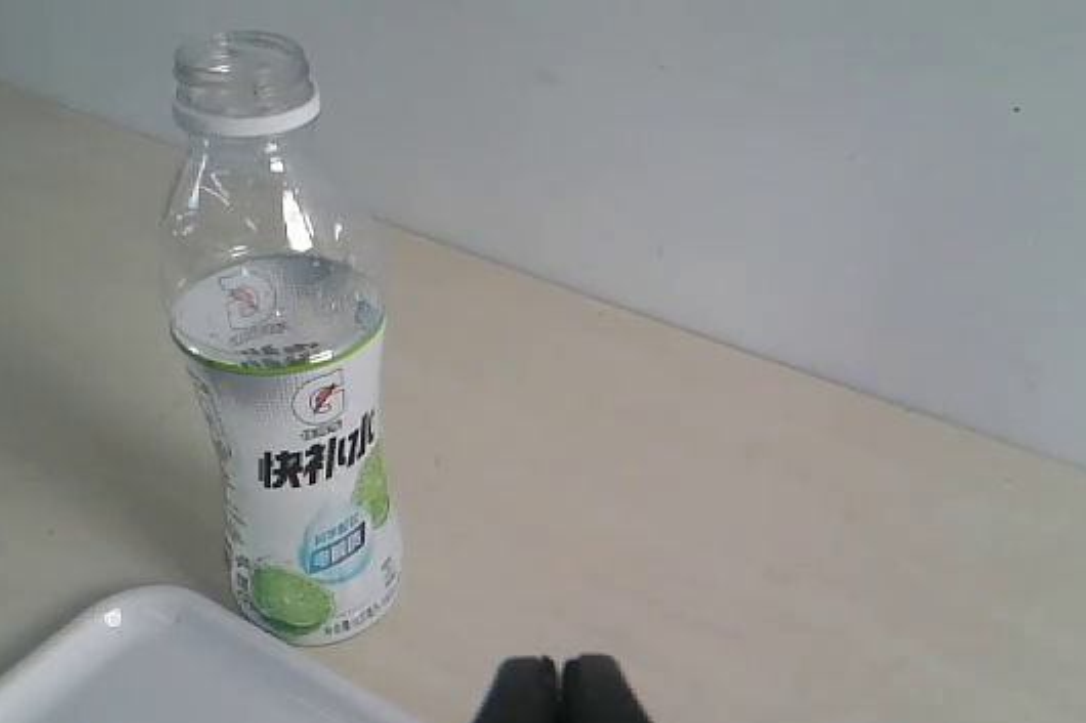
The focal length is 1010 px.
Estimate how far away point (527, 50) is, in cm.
55.4
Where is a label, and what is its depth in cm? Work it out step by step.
Position in the image: (314, 543)
Opposite edges: (226, 507), (385, 476)
Span in pixels = sqrt((385 - 226)^2 + (507 - 476)^2) = 162 px
Actual span ≈ 5.5 cm
Distance = focal length * actual span / span in pixels = 1010 * 5.5 / 162 = 34.3 cm
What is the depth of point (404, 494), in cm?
47.1
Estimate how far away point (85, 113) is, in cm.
73.7
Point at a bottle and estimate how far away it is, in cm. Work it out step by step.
Position in the image: (269, 275)
Opposite edges: (185, 353), (383, 319)
Span in pixels = sqrt((383 - 185)^2 + (353 - 319)^2) = 201 px
Actual span ≈ 5.8 cm
Distance = focal length * actual span / span in pixels = 1010 * 5.8 / 201 = 29.1 cm
